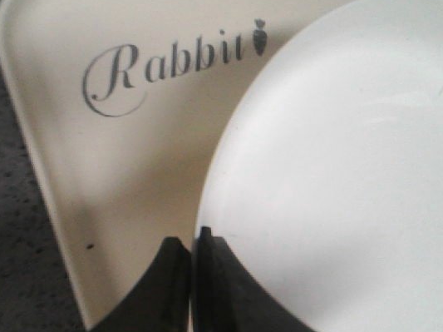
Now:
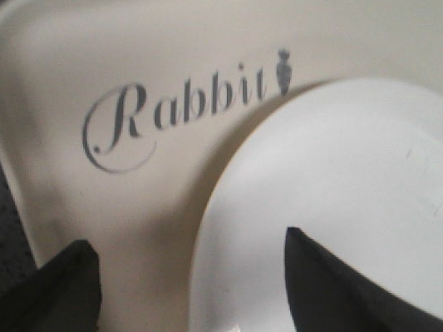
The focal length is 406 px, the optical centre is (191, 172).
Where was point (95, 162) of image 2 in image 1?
[93, 107]
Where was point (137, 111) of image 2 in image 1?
[130, 66]
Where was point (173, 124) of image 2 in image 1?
[161, 78]
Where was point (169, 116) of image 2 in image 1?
[158, 71]
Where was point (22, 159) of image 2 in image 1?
[31, 100]
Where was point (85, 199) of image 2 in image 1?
[84, 138]
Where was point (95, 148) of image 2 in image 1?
[93, 96]
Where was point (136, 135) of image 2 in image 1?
[129, 86]
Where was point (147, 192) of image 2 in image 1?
[138, 135]
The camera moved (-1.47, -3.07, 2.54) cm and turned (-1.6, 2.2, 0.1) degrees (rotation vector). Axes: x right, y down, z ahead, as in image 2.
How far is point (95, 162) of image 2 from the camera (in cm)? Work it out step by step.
In image 1: (93, 107)
Lens distortion: small
Corrected for the turn = (93, 107) rotated by (1.6, -2.2, -0.1) degrees = (76, 95)
Shift in y = 95 - 162 = -67 px
Pixels from centre = 95 - 172 = -77 px
Depth = (focal length * move down - pixels from centre * move ahead) / shift = (406 * (-3.07) - (-77) * 2.54) / (-67) = (-1246.42 - (-195.58)) / (-67) = -1050.84 / (-67) = 15.7 cm
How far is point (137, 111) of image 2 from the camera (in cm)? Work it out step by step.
In image 1: (130, 66)
Lens distortion: small
Corrected for the turn = (130, 66) rotated by (1.6, -2.2, -0.1) degrees = (113, 53)
Shift in y = 53 - 111 = -58 px
Pixels from centre = 53 - 172 = -119 px
Depth = (focal length * move down - pixels from centre * move ahead) / shift = (406 * (-3.07) - (-119) * 2.54) / (-58) = (-1246.42 - (-302.26)) / (-58) = -944.16 / (-58) = 16.3 cm
